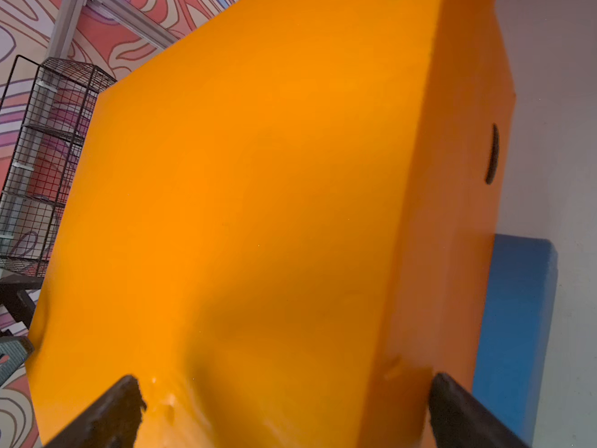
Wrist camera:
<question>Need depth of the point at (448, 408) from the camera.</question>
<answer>Approximately 3.5 in.</answer>
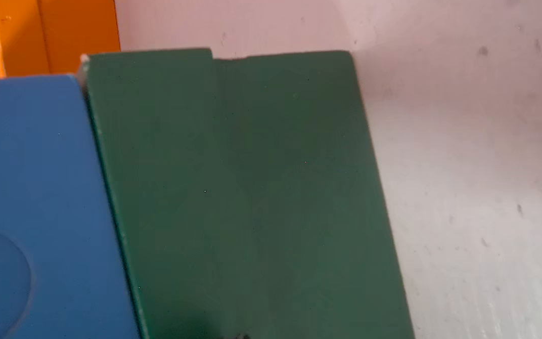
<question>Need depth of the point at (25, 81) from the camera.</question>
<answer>Approximately 3.1 in.</answer>
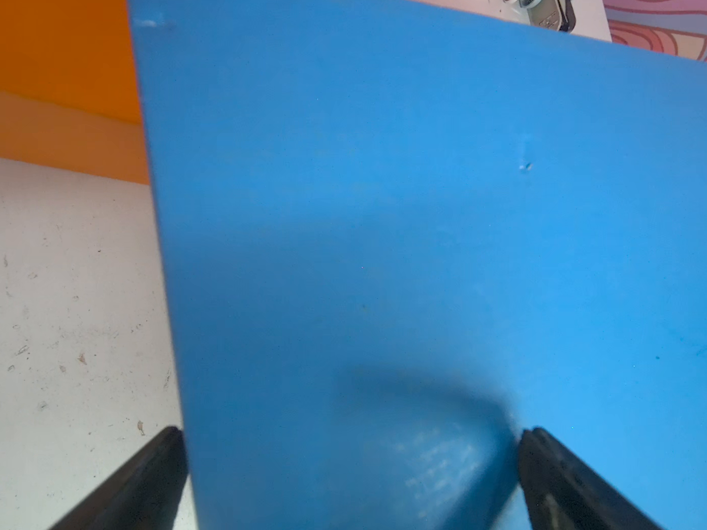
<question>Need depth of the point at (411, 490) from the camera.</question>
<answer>Approximately 3.5 in.</answer>
